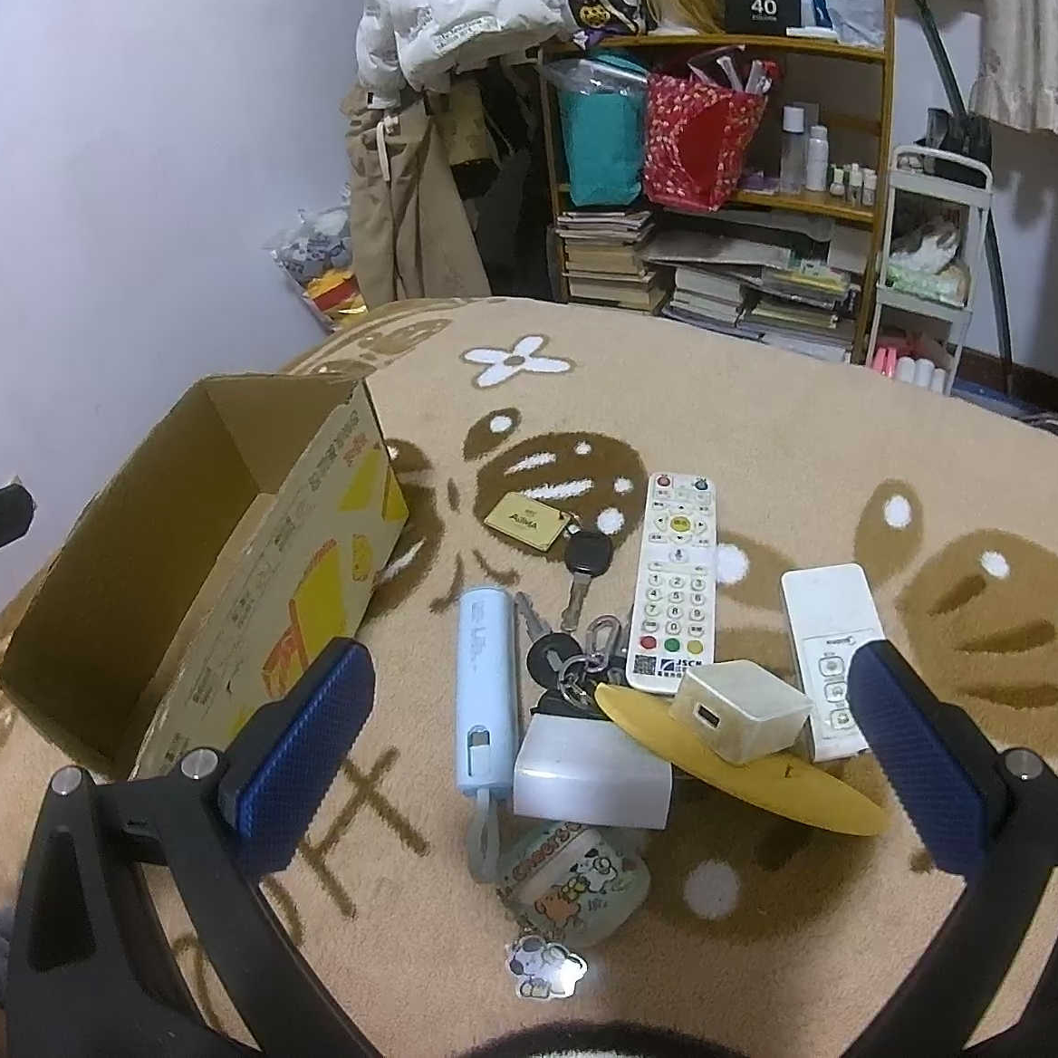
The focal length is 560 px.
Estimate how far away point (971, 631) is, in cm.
25.7
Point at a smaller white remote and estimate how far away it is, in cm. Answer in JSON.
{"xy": [831, 651], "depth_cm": 25.1}
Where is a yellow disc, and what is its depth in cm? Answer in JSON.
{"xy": [740, 774], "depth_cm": 19.6}
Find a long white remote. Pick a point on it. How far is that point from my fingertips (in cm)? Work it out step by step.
Where the fingertips would meet: at (613, 636), depth ≈ 12.9 cm
Long white remote: at (674, 579), depth ≈ 29.0 cm
Ahead = object depth − fingertip depth = 29.0 − 12.9 = 16.1 cm
Right of the fingertips ≈ 3.3 cm
Down from the fingertips ≈ 1.4 cm
Straight-line distance = √(ahead² + right² + down²) = √(16.1² + 3.3² + 1.4²) = 16.5 cm
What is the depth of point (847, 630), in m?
0.259
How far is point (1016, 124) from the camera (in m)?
0.679
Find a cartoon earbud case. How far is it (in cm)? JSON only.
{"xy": [577, 887], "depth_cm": 17.5}
